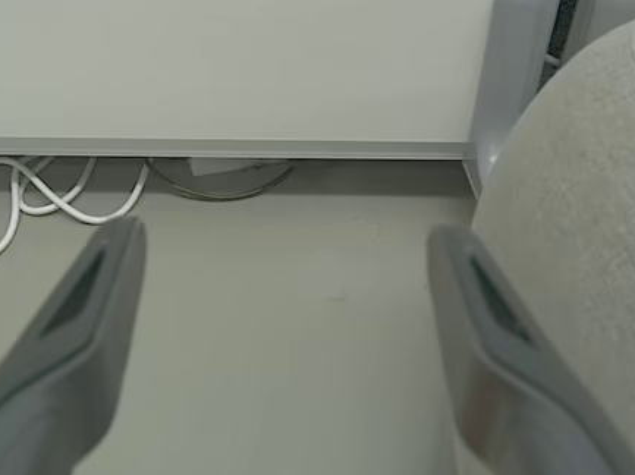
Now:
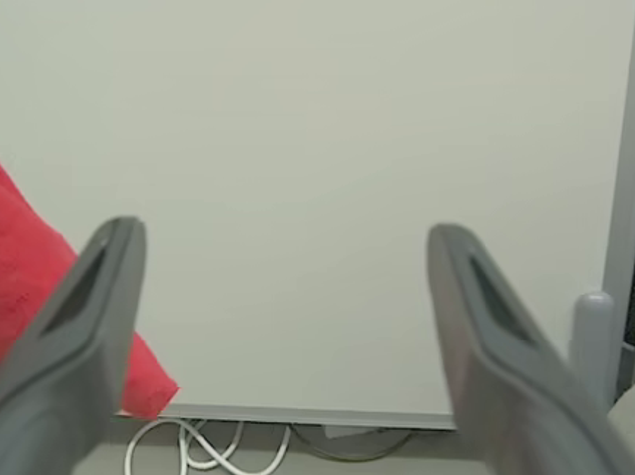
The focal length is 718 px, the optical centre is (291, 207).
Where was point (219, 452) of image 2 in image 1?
[59, 195]
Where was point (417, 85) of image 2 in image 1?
out of view
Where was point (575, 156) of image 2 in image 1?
out of view
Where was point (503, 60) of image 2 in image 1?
out of view
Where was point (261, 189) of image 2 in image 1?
out of view
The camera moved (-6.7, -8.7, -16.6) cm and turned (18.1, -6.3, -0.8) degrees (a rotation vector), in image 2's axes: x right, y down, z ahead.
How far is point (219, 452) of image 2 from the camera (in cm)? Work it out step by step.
Same point in image 1: (59, 195)
Lens distortion: small
Corrected for the turn = (59, 195) rotated by (-18.1, 6.3, 0.8) degrees = (134, 423)
Shift in x = 134 - 219 = -85 px
Pixels from centre = 134 - 291 = -157 px
Depth = (focal length * move right - pixels from centre * move ahead) / shift = (718 * (-6.7) - (-157) * (-16.6)) / (-85) = (-4810.6 - 2606.2) / (-85) = -7416.8 / (-85) = 87.3 cm
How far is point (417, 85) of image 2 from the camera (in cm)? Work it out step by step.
Same point in image 1: out of view, so can't triangulate
Estimated depth ≈ 68.9 cm
